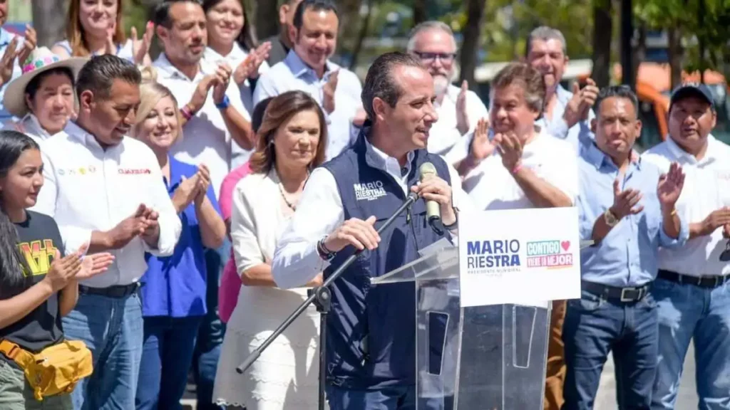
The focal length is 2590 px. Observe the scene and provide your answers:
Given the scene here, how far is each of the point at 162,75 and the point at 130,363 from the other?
3.71 metres

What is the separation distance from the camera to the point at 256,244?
1305cm

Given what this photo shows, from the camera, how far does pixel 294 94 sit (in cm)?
1346

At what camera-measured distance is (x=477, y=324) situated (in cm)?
971

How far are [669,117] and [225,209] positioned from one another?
119 inches

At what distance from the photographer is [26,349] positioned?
36.3ft

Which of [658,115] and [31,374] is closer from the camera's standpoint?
[31,374]

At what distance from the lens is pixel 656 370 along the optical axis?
1502 centimetres

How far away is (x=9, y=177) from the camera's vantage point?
11141mm

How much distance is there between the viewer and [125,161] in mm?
12687

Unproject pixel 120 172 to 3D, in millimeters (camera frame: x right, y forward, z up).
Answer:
(-1189, 12609, 158)

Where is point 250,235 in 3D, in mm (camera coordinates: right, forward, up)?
(-578, 13078, -157)

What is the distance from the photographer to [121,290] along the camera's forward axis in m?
12.6

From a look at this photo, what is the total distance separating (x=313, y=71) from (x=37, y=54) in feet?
7.11

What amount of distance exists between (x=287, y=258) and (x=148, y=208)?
221 cm

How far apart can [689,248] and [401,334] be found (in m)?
5.39

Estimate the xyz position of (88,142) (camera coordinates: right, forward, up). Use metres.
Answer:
(-1.33, 12.50, 0.30)

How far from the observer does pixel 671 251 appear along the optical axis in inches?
595

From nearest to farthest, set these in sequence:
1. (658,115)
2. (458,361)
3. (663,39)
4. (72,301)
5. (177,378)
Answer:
(458,361)
(72,301)
(177,378)
(658,115)
(663,39)

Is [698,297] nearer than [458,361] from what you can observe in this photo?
No

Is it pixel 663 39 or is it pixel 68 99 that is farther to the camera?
pixel 663 39

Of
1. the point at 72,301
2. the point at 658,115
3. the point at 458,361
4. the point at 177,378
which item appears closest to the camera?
the point at 458,361

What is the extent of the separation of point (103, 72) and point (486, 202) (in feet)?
9.67
